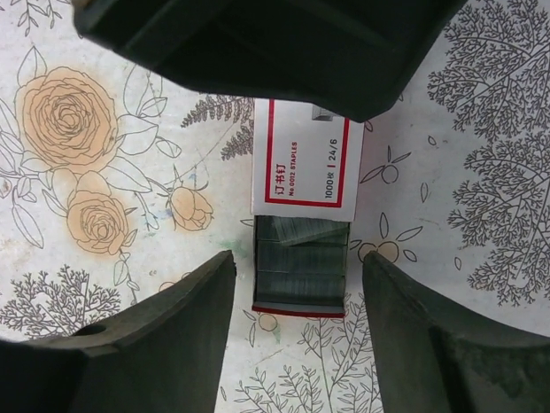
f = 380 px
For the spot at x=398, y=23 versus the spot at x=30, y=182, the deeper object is the spot at x=30, y=182.
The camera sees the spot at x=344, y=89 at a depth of 94 mm.
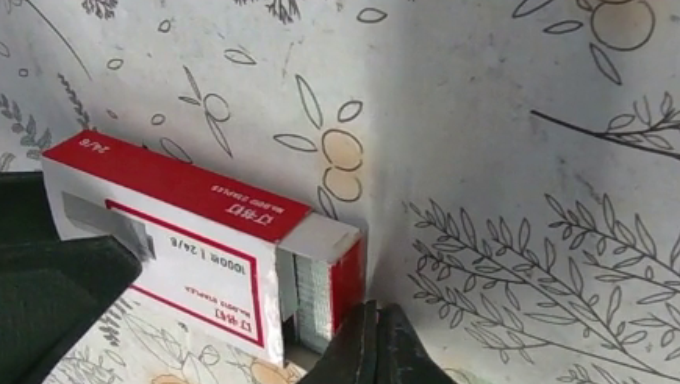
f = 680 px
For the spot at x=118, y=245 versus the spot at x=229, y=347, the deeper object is the spot at x=229, y=347.
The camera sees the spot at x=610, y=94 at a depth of 100 mm.
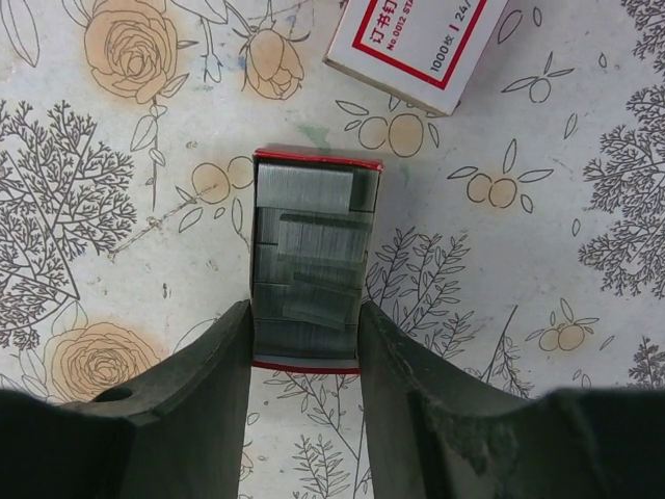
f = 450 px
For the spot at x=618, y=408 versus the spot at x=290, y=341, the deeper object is the spot at x=290, y=341.
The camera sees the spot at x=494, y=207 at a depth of 147 mm.
